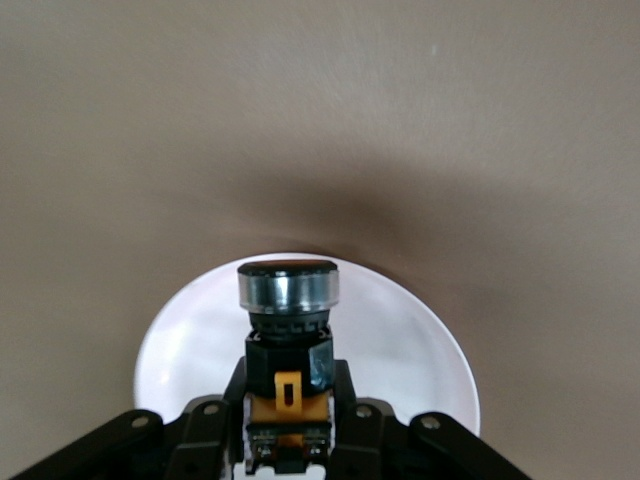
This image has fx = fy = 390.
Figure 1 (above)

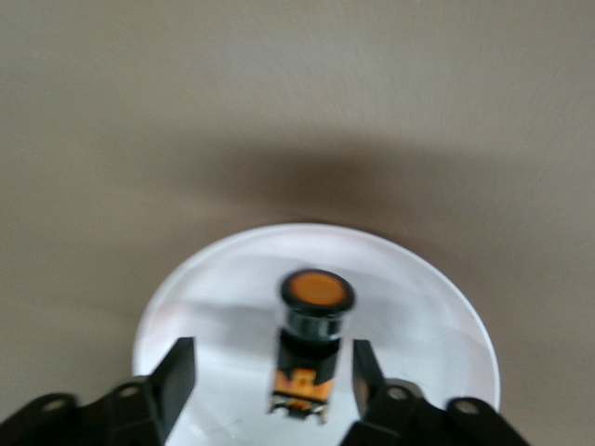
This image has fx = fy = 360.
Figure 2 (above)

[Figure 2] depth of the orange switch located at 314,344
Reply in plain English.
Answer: Roughly 15.0 cm.
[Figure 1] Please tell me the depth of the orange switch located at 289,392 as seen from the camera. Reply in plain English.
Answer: It's 12.7 cm away.
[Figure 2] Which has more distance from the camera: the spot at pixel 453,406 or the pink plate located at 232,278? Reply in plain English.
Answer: That would be the pink plate located at 232,278.
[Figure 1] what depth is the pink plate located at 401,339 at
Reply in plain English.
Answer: Close to 19.7 cm.
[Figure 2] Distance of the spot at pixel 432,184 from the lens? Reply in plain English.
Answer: Close to 15.9 cm.
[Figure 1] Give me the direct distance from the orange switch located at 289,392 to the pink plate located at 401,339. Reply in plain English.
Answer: It comes to 8.6 cm.
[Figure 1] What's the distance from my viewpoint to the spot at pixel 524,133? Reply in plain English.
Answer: 17.2 cm or so.
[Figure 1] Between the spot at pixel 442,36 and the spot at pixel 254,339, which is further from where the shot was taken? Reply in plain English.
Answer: That's the spot at pixel 442,36.
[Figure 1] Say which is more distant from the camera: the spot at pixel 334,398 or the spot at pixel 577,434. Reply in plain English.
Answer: The spot at pixel 577,434 lies farther out.
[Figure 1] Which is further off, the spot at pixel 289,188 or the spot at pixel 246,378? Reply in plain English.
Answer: It would be the spot at pixel 289,188.
